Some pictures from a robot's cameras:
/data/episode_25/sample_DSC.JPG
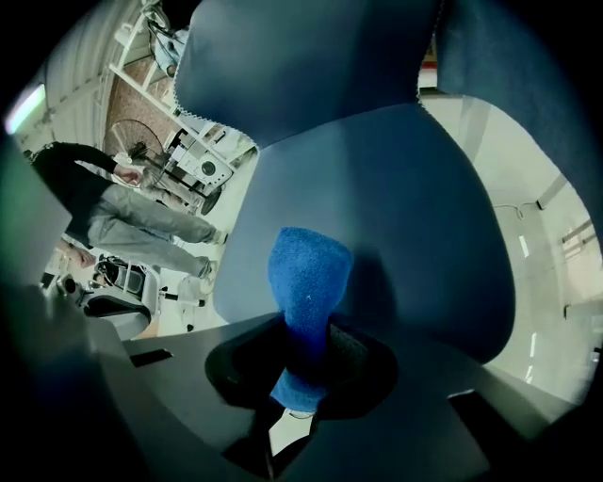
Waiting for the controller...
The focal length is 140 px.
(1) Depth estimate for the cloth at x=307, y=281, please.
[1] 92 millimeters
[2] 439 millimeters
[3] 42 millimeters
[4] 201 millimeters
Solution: 1
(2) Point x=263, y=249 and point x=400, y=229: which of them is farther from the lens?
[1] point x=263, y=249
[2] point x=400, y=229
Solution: 1
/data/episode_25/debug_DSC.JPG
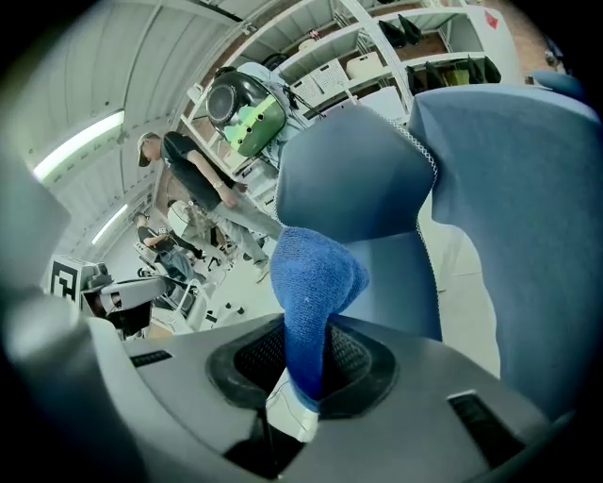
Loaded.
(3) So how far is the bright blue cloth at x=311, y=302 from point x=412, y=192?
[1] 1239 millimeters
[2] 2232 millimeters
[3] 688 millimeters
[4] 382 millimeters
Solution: 4
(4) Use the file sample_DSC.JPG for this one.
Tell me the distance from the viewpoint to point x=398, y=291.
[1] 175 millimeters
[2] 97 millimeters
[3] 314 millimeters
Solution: 2
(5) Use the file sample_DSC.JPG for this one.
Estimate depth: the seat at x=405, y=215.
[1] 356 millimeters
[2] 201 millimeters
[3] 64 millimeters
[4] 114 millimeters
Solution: 4
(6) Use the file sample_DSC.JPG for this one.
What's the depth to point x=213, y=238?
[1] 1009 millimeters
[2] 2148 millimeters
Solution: 1
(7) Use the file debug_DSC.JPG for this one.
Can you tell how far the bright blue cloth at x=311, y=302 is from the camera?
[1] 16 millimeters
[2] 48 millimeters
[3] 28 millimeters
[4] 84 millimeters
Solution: 4
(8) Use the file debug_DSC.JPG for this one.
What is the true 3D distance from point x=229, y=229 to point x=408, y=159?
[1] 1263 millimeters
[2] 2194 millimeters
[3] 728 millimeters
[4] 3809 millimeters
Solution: 1
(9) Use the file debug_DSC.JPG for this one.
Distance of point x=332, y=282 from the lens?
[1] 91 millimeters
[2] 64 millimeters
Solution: 1
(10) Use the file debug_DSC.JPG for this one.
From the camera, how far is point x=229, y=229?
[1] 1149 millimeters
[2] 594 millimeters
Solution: 1
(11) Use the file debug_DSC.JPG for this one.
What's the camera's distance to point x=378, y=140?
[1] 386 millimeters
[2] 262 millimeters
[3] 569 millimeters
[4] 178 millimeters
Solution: 2
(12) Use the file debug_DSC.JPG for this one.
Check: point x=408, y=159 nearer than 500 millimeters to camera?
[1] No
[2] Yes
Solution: 2
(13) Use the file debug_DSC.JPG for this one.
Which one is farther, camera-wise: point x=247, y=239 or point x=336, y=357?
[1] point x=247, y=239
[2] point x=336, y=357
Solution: 1
